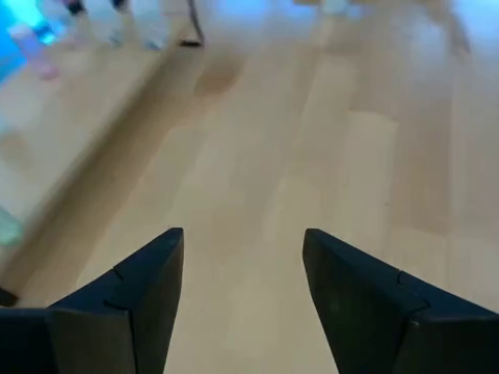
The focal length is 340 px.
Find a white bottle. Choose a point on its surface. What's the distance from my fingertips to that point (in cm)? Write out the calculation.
Where the fingertips would meet: pixel (244, 248), depth ≈ 11.0 cm
White bottle: pixel (104, 17), depth ≈ 40.9 cm
Forward = object depth − fingertip depth = 40.9 − 11.0 = 29.9 cm
Right of the fingertips ≈ -14.3 cm
Down from the fingertips ≈ -23.1 cm
Distance = √(forward² + right² + down²) = √(29.9² + (-14.3)² + (-23.1)²) = 40.4 cm
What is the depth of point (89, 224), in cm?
32.8
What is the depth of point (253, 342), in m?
0.239
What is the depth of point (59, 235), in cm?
32.6
